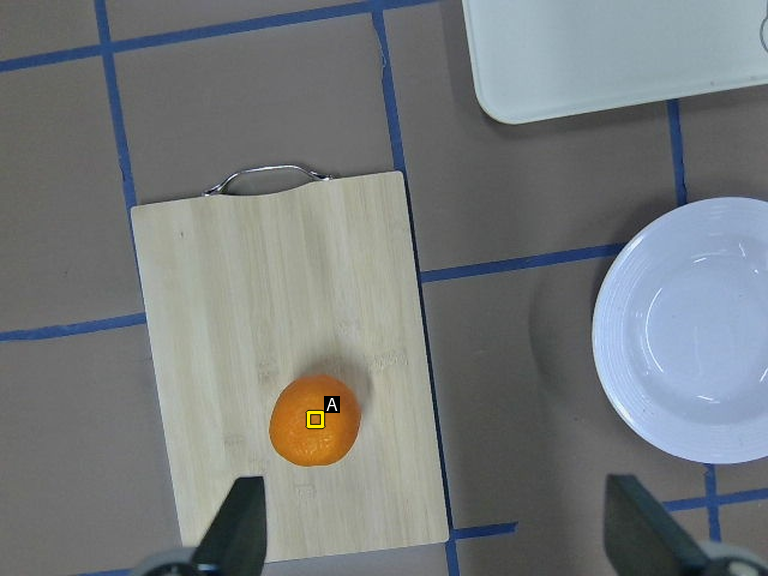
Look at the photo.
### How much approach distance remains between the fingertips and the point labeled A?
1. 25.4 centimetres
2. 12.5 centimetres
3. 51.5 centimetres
1

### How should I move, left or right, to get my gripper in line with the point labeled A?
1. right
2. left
2

